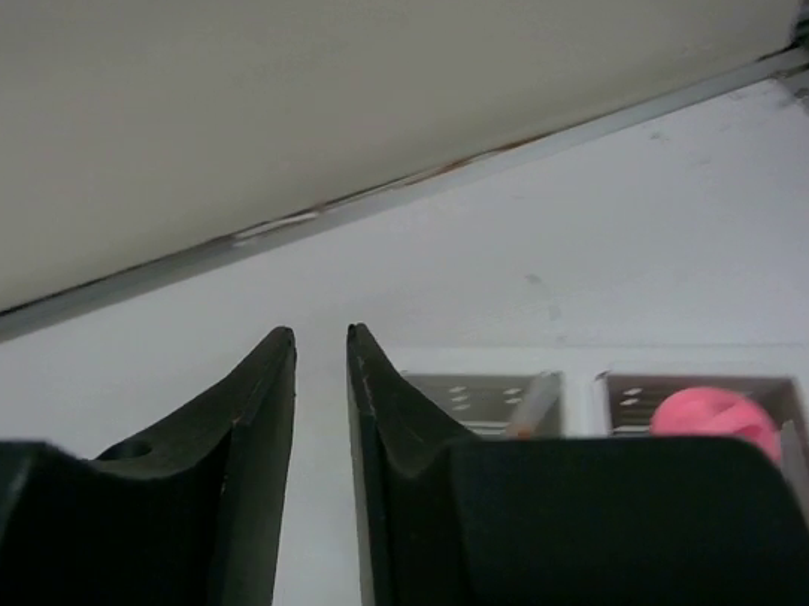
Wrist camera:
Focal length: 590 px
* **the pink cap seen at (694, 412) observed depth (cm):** 22.0
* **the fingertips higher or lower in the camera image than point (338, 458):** higher
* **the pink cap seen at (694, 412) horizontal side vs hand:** right
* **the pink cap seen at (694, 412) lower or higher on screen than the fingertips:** lower
